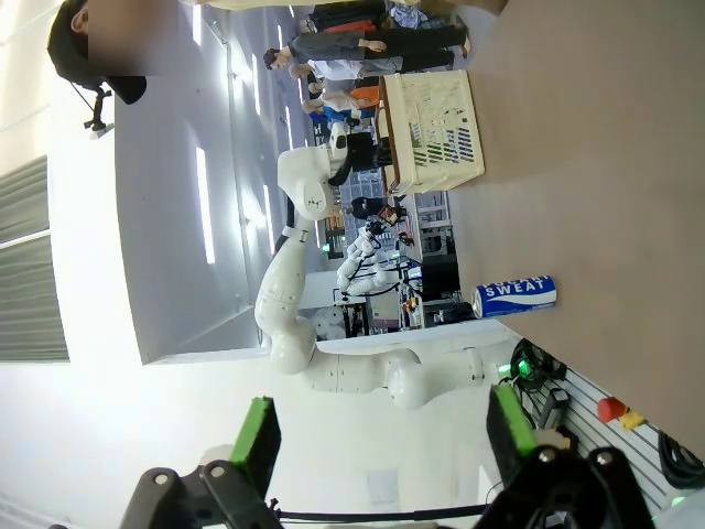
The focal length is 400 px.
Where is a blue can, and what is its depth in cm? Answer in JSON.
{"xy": [496, 300], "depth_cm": 56.0}
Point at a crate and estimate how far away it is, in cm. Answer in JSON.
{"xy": [426, 107], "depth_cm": 80.1}
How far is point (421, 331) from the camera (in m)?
2.213
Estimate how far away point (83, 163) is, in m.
2.182
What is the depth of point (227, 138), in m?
4.171
